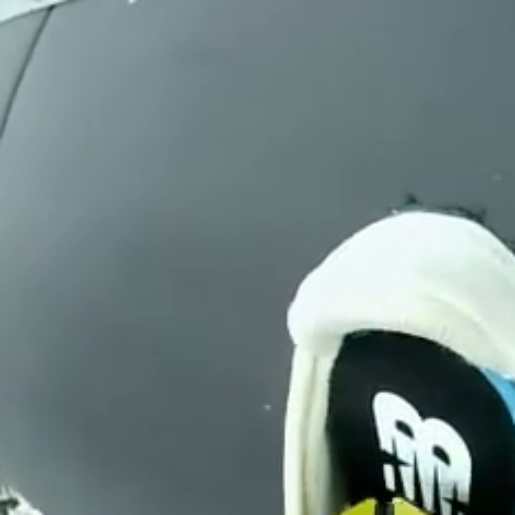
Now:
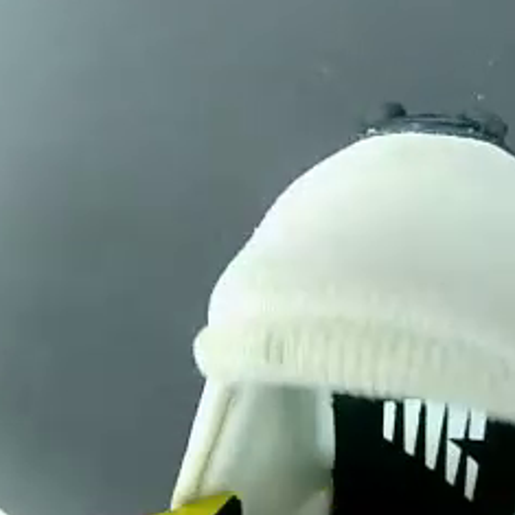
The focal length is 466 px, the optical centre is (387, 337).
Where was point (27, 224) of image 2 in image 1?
[95, 271]
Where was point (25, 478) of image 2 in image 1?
[82, 493]
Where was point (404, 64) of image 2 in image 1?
[422, 157]
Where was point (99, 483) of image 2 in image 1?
[151, 506]
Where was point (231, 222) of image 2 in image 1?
[280, 284]
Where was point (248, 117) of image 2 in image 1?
[295, 197]
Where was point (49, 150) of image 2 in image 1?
[118, 209]
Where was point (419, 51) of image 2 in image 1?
[434, 146]
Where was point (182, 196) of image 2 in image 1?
[239, 259]
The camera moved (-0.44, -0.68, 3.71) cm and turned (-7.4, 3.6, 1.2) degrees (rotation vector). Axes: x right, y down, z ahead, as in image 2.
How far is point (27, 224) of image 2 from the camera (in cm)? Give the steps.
Same point in image 1: (95, 271)
Lens distortion: too large to triangulate
Depth by eye ≈ 17.8 cm
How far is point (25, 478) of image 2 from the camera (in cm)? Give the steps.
Same point in image 1: (82, 493)
Lens distortion: too large to triangulate
Depth by eye ≈ 21.6 cm
